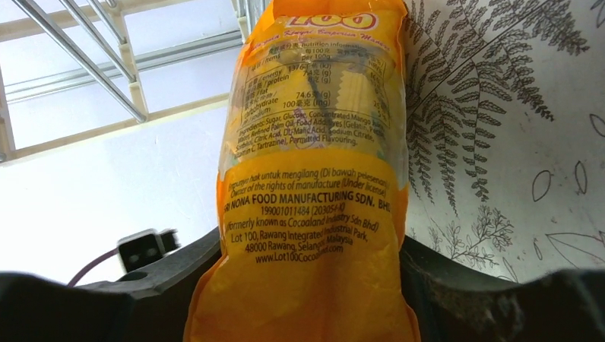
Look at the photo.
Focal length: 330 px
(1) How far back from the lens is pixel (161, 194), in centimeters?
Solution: 79.8 cm
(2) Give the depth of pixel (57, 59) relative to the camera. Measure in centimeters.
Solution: 70.6 cm
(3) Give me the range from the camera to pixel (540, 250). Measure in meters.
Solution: 0.105 m
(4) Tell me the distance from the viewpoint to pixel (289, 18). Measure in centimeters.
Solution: 11.6 cm
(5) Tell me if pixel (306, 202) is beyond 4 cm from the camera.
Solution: yes
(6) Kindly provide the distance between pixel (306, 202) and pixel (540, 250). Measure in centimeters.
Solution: 8.2 cm
